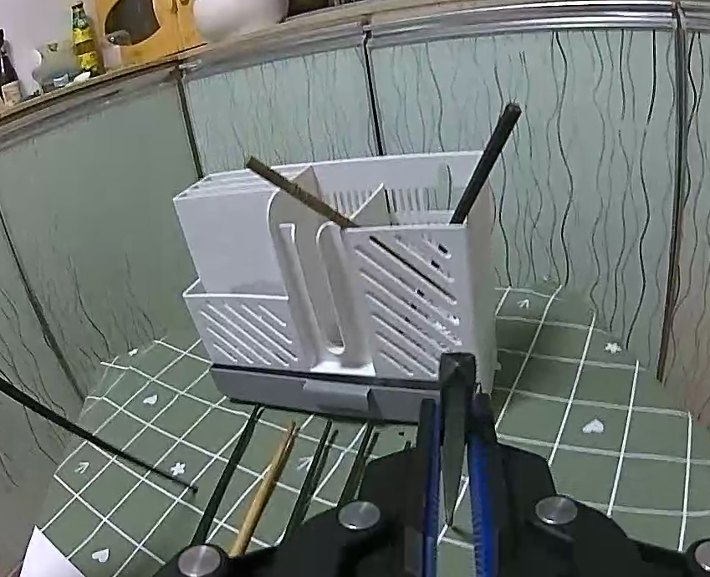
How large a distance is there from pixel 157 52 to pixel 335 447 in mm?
1184

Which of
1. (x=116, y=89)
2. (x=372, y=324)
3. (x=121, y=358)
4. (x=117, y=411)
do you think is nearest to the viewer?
(x=372, y=324)

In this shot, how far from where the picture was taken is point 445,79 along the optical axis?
67.9 cm

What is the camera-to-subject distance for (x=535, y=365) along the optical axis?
0.414m

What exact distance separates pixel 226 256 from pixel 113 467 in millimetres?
213

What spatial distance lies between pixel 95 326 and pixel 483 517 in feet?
3.142

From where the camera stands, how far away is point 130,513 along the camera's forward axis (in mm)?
351

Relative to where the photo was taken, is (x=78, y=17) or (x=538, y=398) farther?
(x=78, y=17)

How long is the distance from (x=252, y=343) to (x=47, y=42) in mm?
1315

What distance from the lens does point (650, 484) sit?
27.5 centimetres

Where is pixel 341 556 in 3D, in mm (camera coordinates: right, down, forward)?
(-3, 40, 70)

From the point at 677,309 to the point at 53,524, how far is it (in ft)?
2.602

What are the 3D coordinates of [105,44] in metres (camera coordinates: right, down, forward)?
(-0.724, -0.662, 1.200)

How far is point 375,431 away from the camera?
15.15 inches

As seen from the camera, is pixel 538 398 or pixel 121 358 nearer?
pixel 538 398

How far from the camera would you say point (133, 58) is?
1.195 meters

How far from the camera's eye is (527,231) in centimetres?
72.5

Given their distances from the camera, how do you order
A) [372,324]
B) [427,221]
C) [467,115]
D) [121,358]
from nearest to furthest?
1. [372,324]
2. [427,221]
3. [121,358]
4. [467,115]

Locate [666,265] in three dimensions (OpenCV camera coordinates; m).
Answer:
(0.430, -0.033, 0.621)

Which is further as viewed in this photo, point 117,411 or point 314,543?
point 117,411

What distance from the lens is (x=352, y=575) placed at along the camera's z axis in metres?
0.069

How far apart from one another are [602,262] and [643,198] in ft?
0.388

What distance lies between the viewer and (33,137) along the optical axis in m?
0.722
